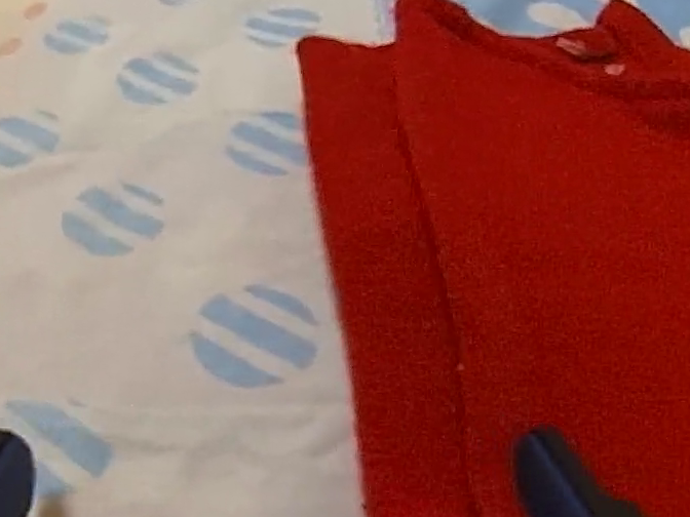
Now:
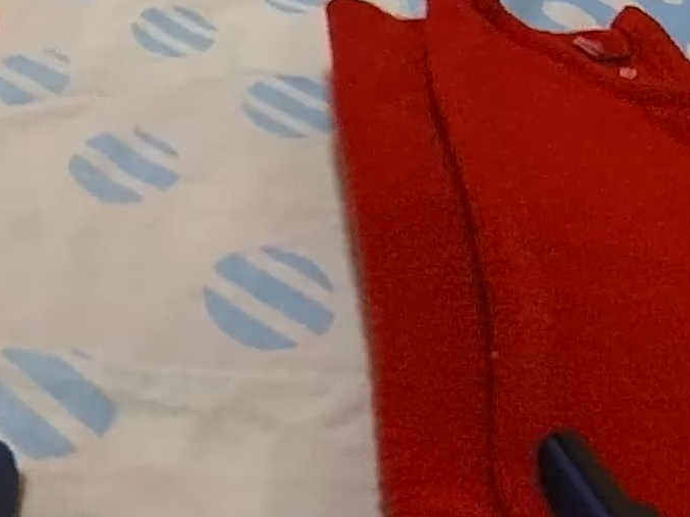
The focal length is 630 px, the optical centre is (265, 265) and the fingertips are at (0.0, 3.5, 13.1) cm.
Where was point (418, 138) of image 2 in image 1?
[389, 165]
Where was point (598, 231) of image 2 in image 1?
[575, 245]
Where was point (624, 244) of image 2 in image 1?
[607, 246]
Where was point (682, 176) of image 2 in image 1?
[670, 174]
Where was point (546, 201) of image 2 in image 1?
[518, 220]
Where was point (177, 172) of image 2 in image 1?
[163, 220]
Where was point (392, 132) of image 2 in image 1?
[364, 163]
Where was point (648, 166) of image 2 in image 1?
[632, 169]
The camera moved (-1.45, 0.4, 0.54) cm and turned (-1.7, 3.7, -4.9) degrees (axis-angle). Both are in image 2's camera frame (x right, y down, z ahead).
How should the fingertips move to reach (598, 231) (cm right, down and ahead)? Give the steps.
In image 1: (575, 245)
Lens distortion: too large to triangulate
Depth by eye ≈ 13.9 cm
Right of the camera ≈ 8.2 cm
Down from the camera ≈ -0.8 cm
Offset = (right, down, depth) - fingertips = (8.2, -0.8, 13.9) - (0.0, 3.5, 13.1) = (8.2, -4.3, 0.8) cm
Would closing now pinch that exact spot? no
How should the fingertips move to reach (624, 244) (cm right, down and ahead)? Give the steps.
In image 1: (607, 246)
Lens distortion: too large to triangulate
Depth by eye ≈ 13.8 cm
Right of the camera ≈ 8.9 cm
Down from the camera ≈ -0.5 cm
Offset = (right, down, depth) - fingertips = (8.9, -0.5, 13.8) - (0.0, 3.5, 13.1) = (8.9, -4.0, 0.7) cm
Would closing now pinch that exact spot? no
